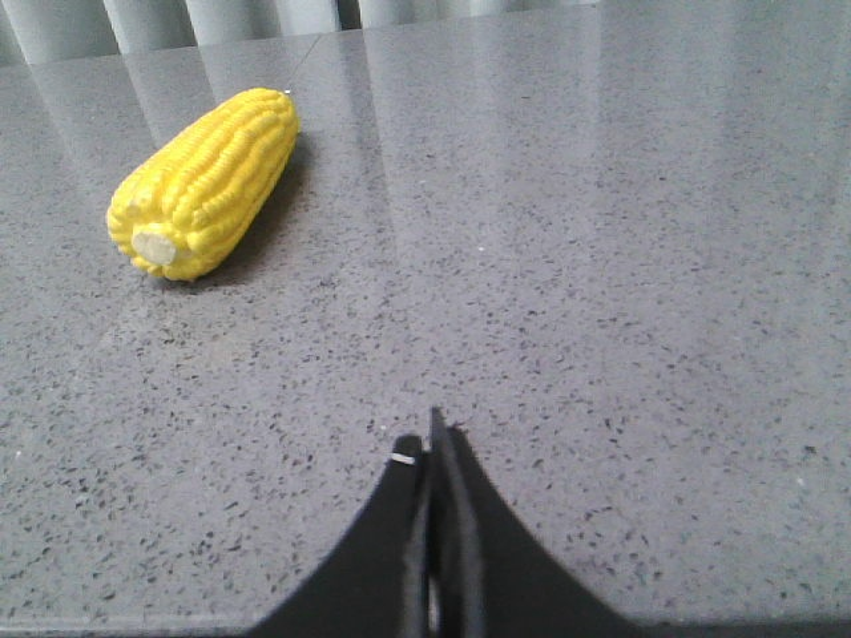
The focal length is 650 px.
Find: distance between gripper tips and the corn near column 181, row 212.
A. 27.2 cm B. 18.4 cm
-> B
